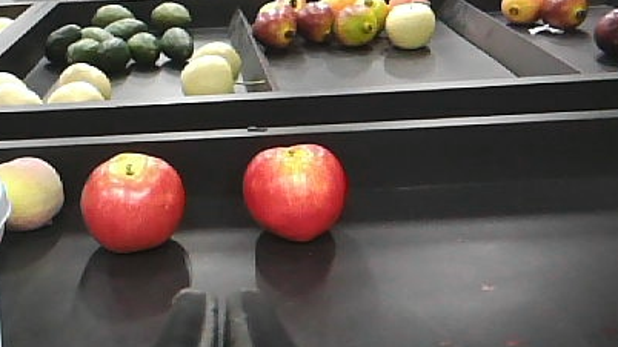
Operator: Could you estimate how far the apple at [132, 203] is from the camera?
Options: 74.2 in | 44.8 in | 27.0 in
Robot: 27.0 in
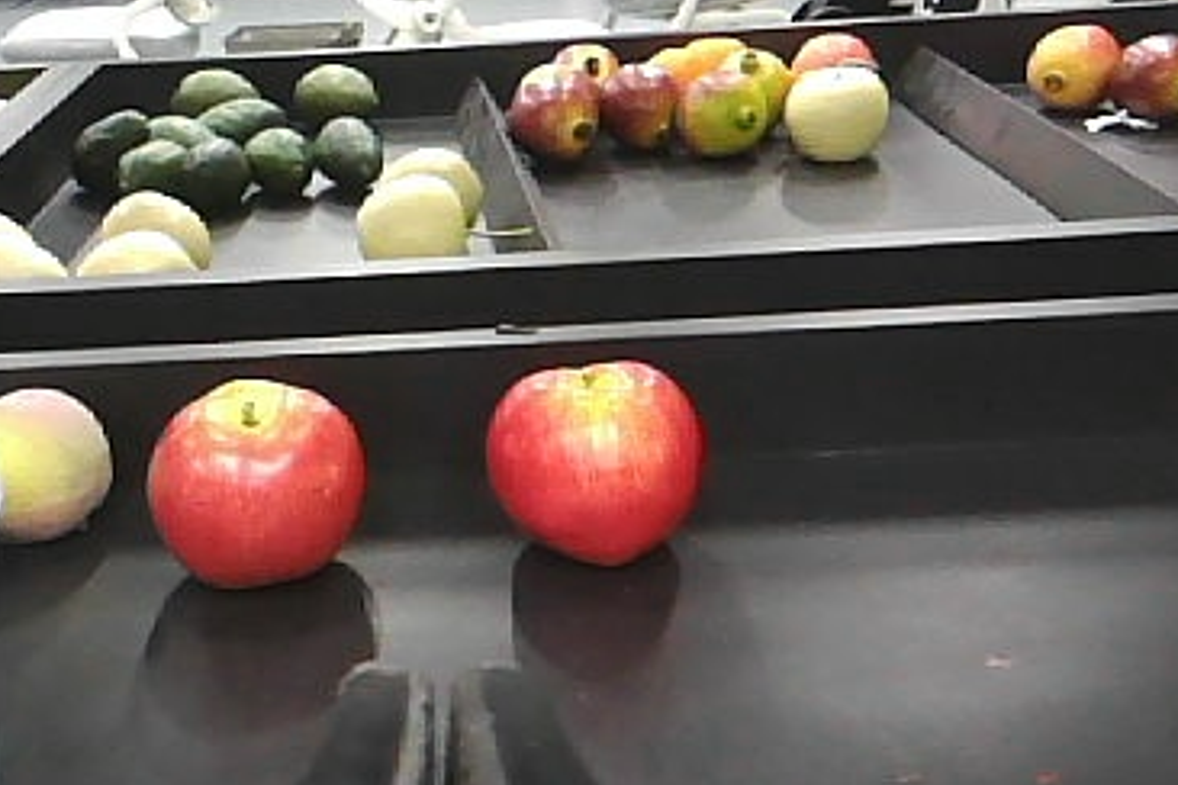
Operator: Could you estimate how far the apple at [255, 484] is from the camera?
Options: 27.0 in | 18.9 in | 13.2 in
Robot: 27.0 in
